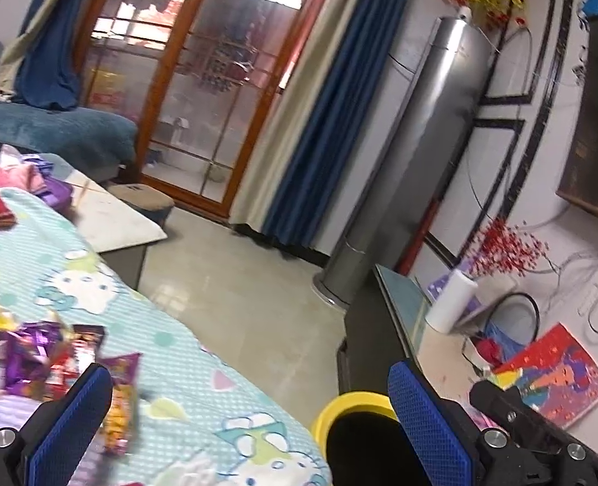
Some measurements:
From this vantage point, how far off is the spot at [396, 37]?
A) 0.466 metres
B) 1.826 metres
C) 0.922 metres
B

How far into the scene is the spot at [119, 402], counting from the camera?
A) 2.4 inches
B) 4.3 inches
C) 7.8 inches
C

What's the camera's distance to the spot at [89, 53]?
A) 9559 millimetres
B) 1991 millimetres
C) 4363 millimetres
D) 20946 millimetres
B

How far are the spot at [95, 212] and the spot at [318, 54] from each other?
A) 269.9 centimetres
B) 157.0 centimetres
B

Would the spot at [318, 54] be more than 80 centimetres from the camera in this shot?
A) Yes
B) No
A

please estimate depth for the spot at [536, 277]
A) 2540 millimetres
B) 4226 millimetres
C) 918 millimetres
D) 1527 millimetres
C

